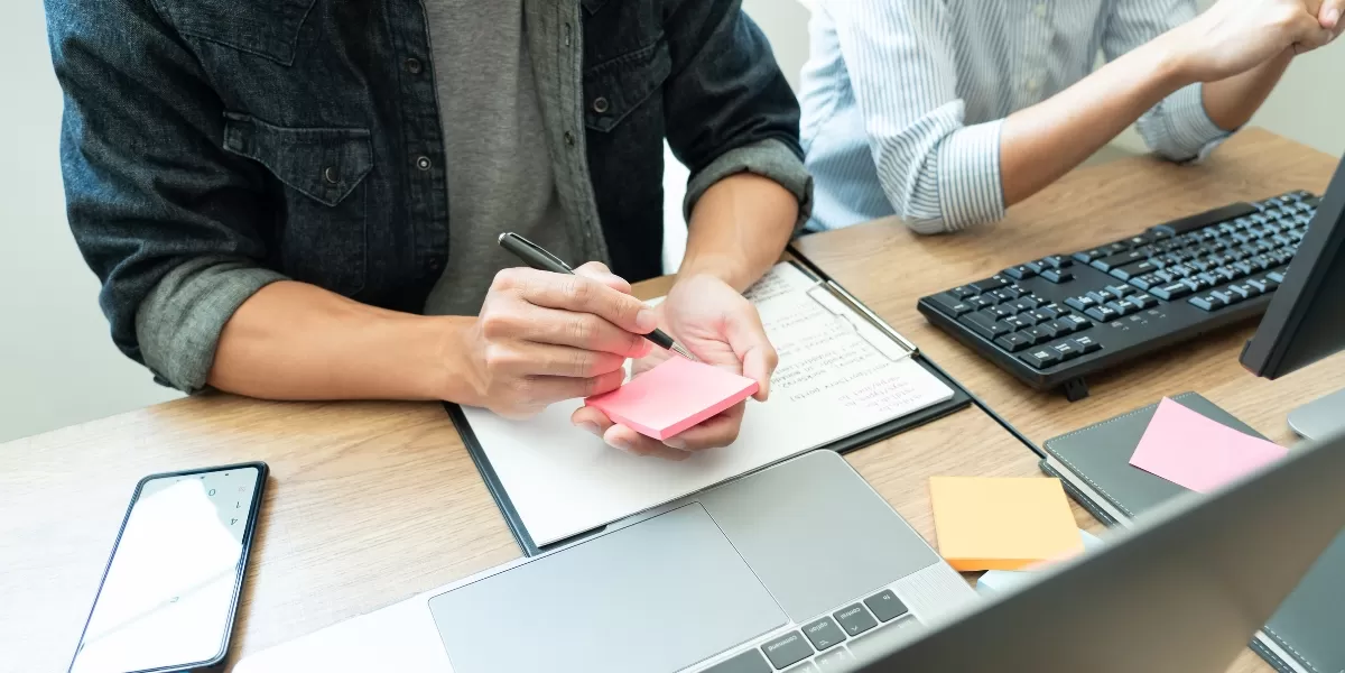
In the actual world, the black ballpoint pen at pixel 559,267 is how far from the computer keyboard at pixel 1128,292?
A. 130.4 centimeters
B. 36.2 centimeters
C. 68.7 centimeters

B

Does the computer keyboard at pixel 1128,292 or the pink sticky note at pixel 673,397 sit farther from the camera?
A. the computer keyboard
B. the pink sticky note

A

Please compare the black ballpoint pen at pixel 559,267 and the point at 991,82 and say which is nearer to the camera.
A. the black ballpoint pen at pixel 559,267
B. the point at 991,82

A

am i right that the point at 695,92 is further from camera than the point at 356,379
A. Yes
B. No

A

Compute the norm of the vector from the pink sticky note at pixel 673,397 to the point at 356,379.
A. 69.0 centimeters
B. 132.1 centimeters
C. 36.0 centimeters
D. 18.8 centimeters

D

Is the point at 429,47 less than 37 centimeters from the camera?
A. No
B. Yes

A

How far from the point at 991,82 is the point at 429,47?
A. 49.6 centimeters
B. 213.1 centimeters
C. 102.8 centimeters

A

